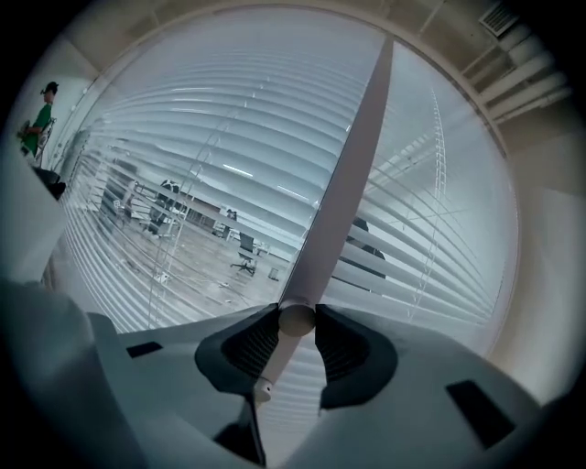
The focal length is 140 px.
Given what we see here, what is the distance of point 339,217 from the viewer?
117 millimetres

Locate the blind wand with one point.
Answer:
[439,137]

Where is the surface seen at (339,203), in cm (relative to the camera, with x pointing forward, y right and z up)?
(11.8, 4.0, 2.7)

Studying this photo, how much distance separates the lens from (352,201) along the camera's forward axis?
4.69 inches

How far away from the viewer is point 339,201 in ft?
0.387

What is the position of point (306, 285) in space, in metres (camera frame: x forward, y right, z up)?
(0.116, 0.010, -0.045)

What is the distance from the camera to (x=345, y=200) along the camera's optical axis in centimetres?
11.8

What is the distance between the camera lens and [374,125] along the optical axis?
121 millimetres

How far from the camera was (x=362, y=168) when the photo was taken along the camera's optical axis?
120mm

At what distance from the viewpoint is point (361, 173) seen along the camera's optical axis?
12.0 cm

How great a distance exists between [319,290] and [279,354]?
2.96 inches

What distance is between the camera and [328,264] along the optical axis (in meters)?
0.124

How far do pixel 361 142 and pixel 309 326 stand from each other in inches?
6.98
